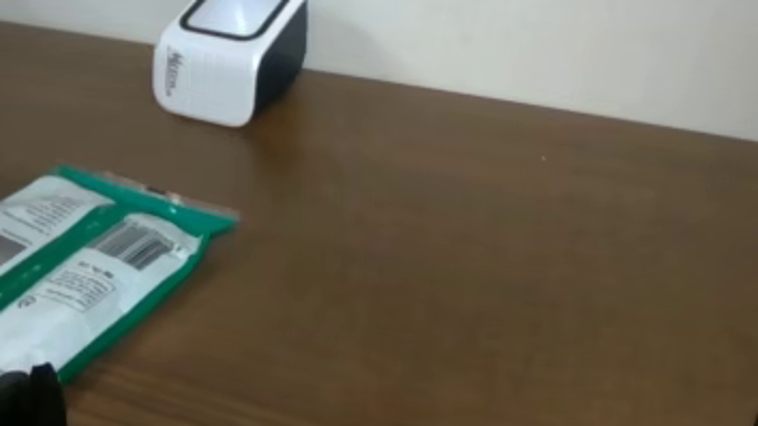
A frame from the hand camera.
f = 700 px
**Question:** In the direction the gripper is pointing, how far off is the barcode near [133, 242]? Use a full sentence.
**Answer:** For the fingertips to be even with the barcode near [133, 242], the arm must advance 250 millimetres.

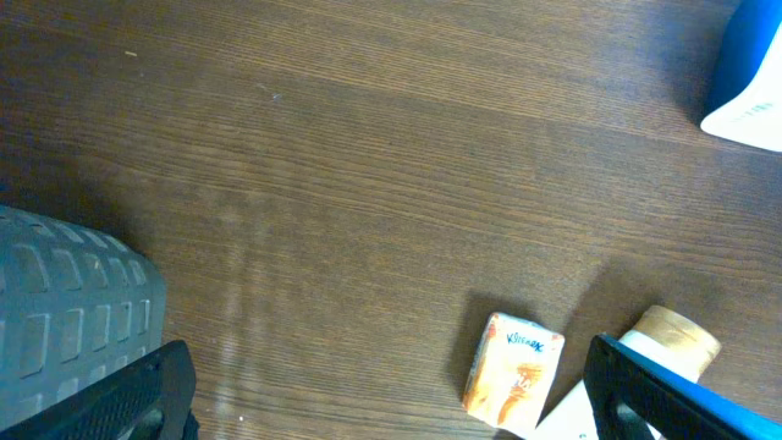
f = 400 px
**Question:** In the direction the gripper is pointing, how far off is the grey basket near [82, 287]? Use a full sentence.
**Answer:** For the fingertips to be even with the grey basket near [82, 287], the arm must advance 99 millimetres.

